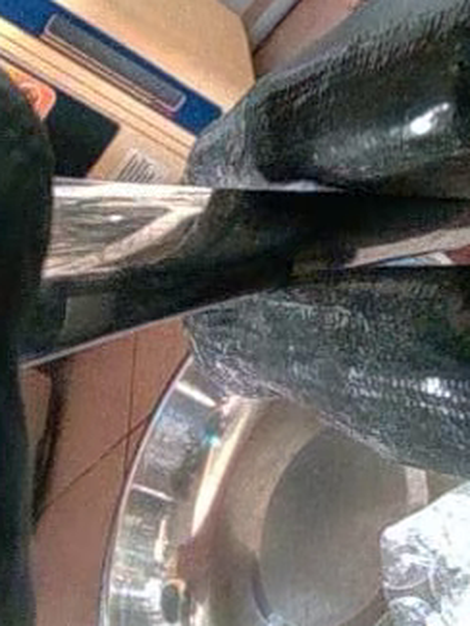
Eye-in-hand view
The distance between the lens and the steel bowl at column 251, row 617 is 235 millimetres.
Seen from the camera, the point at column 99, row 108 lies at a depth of 349 millimetres.
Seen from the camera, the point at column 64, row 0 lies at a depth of 319 millimetres.
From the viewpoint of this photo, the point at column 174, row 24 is 352 millimetres away.
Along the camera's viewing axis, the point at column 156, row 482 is 275 millimetres out.
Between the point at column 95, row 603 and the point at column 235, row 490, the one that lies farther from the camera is the point at column 95, row 603.
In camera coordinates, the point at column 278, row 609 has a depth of 229 millimetres.
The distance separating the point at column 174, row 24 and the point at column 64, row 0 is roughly 55 millimetres.
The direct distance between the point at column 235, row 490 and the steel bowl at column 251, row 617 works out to 46 millimetres.
